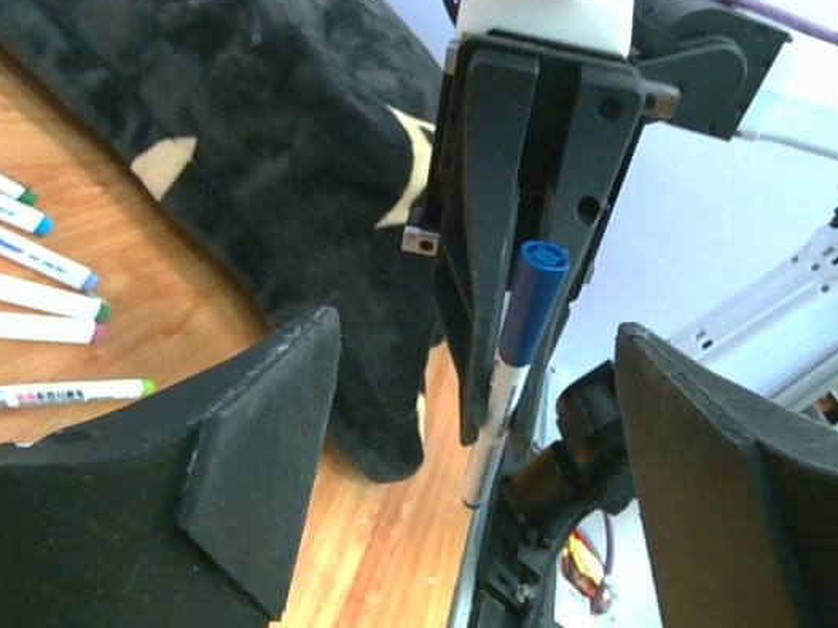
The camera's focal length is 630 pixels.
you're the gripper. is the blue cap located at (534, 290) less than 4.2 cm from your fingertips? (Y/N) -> Y
